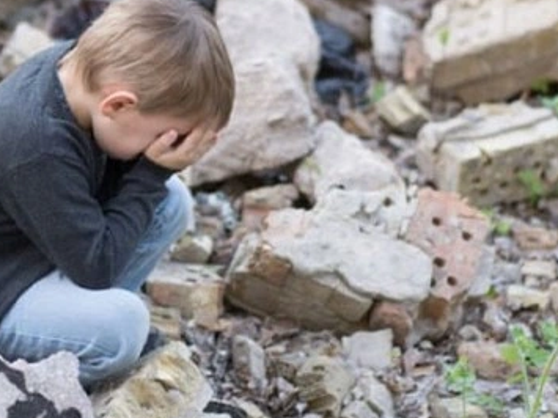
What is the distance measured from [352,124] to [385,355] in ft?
4.91

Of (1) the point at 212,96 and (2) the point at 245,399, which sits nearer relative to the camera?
(1) the point at 212,96

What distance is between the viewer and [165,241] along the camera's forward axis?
3221 mm

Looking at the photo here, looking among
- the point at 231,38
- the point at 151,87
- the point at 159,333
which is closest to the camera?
the point at 151,87

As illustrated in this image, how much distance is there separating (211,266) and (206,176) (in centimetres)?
50

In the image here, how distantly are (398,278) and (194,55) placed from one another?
1.39m

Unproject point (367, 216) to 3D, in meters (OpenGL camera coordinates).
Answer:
(0.29, -0.02, -4.01)

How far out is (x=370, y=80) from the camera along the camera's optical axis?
527 cm

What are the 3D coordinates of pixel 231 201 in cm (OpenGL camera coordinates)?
(-17, 3, -441)

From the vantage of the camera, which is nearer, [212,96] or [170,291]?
[212,96]

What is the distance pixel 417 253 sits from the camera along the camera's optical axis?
3874 millimetres

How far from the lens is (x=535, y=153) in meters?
4.54

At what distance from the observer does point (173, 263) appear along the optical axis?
393 centimetres

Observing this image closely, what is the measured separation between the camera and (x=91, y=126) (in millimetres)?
2724

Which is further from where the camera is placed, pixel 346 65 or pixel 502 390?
pixel 346 65

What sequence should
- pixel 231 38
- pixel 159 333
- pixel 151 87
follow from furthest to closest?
pixel 231 38
pixel 159 333
pixel 151 87

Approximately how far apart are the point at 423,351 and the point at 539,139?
1100 mm

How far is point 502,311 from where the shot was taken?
13.2 feet

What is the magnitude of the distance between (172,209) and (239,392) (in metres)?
0.62

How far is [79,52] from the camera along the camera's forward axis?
2685 millimetres

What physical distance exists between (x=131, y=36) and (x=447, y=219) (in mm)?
1734

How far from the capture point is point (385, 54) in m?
5.29

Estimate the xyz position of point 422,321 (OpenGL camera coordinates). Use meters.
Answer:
(0.45, -0.35, -3.88)
